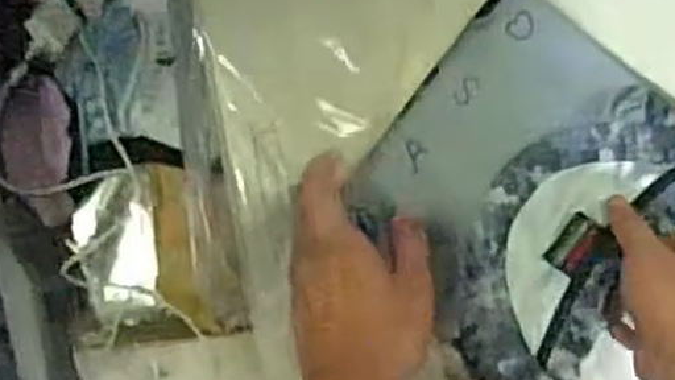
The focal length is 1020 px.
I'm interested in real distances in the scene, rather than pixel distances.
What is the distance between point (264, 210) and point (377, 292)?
0.15 m

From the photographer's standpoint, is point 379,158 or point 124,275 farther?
point 124,275

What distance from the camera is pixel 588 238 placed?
65.4 centimetres

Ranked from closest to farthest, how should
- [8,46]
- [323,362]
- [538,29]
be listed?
1. [323,362]
2. [538,29]
3. [8,46]

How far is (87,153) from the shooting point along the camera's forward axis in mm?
1164

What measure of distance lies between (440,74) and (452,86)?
0.01 m

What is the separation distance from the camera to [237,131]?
695 mm

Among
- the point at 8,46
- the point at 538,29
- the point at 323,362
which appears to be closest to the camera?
the point at 323,362

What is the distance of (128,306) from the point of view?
46.63 inches

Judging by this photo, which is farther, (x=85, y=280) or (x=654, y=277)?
(x=85, y=280)

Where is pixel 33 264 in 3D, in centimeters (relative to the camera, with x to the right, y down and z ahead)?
(-33.2, 8.3, 116.9)

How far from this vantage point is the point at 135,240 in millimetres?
1174

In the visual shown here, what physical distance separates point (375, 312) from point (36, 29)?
69.1cm

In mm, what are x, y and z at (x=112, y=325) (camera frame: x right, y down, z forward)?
(-252, 153, 1183)

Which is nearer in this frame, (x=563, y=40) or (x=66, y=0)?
(x=563, y=40)

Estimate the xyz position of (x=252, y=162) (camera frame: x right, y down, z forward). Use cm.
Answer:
(-5.6, -1.8, 69.7)

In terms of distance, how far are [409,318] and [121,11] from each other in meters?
0.68

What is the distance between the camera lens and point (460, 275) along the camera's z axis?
0.66 meters

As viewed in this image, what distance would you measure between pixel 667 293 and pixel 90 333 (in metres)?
0.80

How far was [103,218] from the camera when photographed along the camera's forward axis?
1.20 meters

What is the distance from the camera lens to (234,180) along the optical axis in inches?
27.51

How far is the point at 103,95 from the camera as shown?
1.12 metres

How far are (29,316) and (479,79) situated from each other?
0.69m
